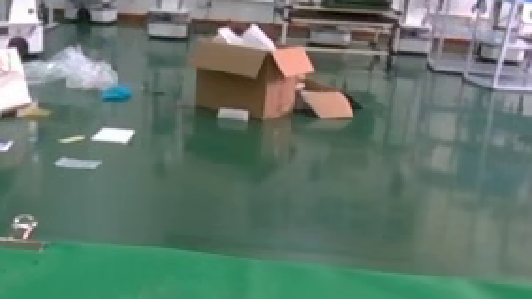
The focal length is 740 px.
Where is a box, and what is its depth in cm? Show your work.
Location: (252, 79)
Edge pixels: (196, 77), (295, 85)
Size in the image = √((295 - 196)² + (85 - 77)²) = 99 px
Actual size ≈ 56.8 cm
Depth = focal length · actual size / size in the image = 740 · 56.8 / 99 = 424.6 cm
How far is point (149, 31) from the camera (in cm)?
586.0
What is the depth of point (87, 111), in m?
4.05
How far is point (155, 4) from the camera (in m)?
5.74
